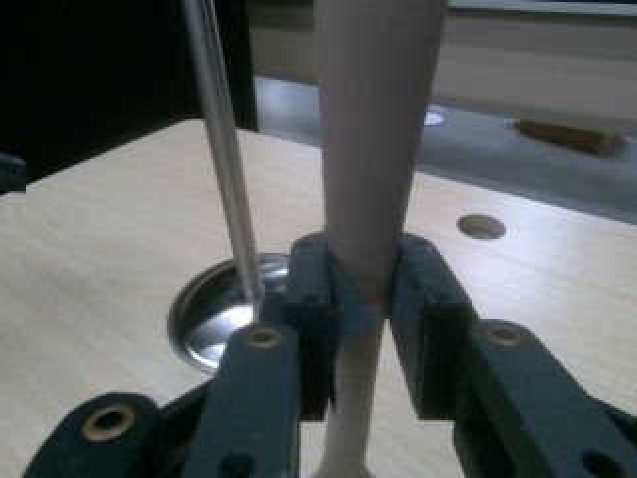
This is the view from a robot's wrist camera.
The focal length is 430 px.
The range from the camera to the spot at (x=221, y=104) is 10.5 inches.
A string stretched from the spot at (x=588, y=234) to the spot at (x=558, y=241) would measure 1.6 inches.
Given the spot at (x=528, y=70) and the spot at (x=558, y=241), the farther one from the lens is the spot at (x=528, y=70).
Measured from the camera, the spot at (x=371, y=443) is 10.8 inches away.
Seen from the camera, the spot at (x=588, y=234) lies at a depth of 17.5 inches.
In this image, the depth of the spot at (x=142, y=323) is roughly 14.4 inches.
The spot at (x=136, y=289) sits 15.8 inches from the camera.
